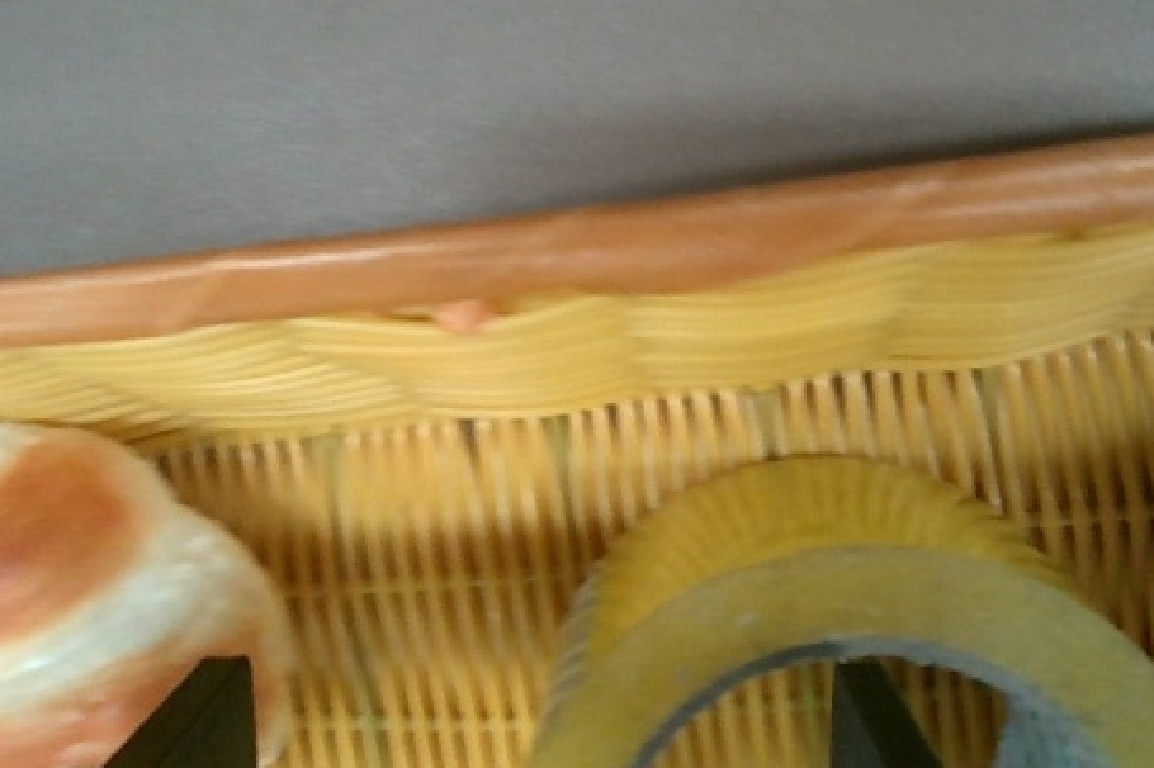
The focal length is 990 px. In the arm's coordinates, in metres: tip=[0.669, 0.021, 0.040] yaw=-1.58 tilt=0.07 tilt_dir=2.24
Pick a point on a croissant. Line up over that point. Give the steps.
Croissant: at (34, 553)
Where the gripper would land: (542, 719)
Gap right in the picture ≈ -0.082 m
Gap up in the picture ≈ 0.030 m
Picture right, in the arm's axes = (cos(yaw), sin(yaw)) = (cos(-1.58), sin(-1.58)) = (-0.009, -1.000)
Picture up, in the arm's axes = (-sin(yaw), cos(yaw)) = (1.000, -0.009)
Move = gap right · picture right + gap up · picture up = -0.082 · (-0.009, -1.000) + 0.030 · (1.000, -0.009) = (0.031, 0.082) m
Goal = tip + move = (0.669, 0.021) + (0.031, 0.082) = (0.700, 0.103) m
Distance to move = √(0.031² + 0.082²) = 0.088 m
Lined up already (within 0.02 m)? 0.088 ≥ 0.02, so no
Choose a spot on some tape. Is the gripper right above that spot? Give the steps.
Tape: at (784, 563)
Where the gripper would land: (542, 719)
Gap right in the picture ≈ 0.039 m
Gap up in the picture ≈ 0.031 m
Picture right, in the arm's axes = (cos(yaw), sin(yaw)) = (cos(-1.58), sin(-1.58)) = (-0.009, -1.000)
Picture up, in the arm's axes = (-sin(yaw), cos(yaw)) = (1.000, -0.009)
Move = gap right · picture right + gap up · picture up = 0.039 · (-0.009, -1.000) + 0.031 · (1.000, -0.009) = (0.031, -0.039) m
Goal = tip + move = (0.669, 0.021) + (0.031, -0.039) = (0.700, -0.018) m
Distance to move = √(0.031² + (-0.039)²) = 0.050 m
Lined up (within 0.02 m)? 0.050 ≥ 0.02, so no
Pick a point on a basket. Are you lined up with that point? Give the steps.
Basket: at (1066, 330)
Where the gripper would land: (542, 719)
Gap right in the picture ≈ 0.094 m
Gap up in the picture ≈ 0.061 m
Picture right, in the arm's axes = (cos(yaw), sin(yaw)) = (cos(-1.58), sin(-1.58)) = (-0.009, -1.000)
Picture up, in the arm's axes = (-sin(yaw), cos(yaw)) = (1.000, -0.009)
Move = gap right · picture right + gap up · picture up = 0.094 · (-0.009, -1.000) + 0.061 · (1.000, -0.009) = (0.060, -0.095) m
Goal = tip + move = (0.669, 0.021) + (0.060, -0.095) = (0.729, -0.074) m
Distance to move = √(0.060² + (-0.095)²) = 0.112 m
Lined up (within 0.02 m)? 0.112 ≥ 0.02, so no
